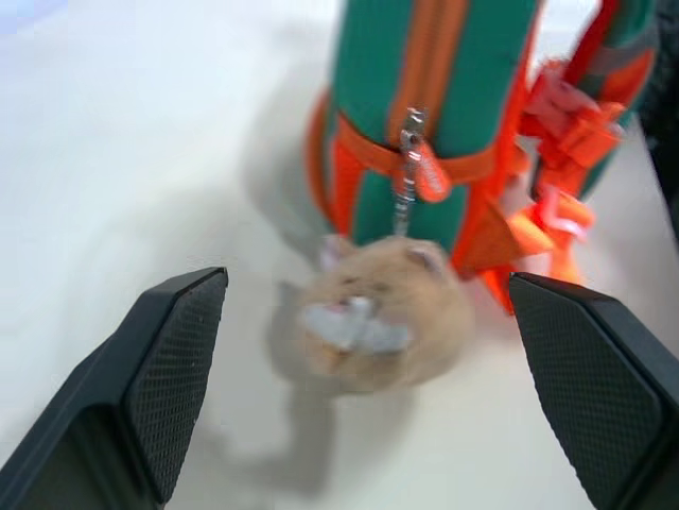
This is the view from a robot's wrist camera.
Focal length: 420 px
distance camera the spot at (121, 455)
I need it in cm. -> 6.1 centimeters
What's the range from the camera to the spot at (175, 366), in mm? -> 72 millimeters
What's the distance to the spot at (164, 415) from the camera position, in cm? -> 6.8 centimeters
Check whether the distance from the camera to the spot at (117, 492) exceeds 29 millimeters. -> Yes
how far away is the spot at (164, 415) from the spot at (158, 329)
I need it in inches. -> 0.6 inches
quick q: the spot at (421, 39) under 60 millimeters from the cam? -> No
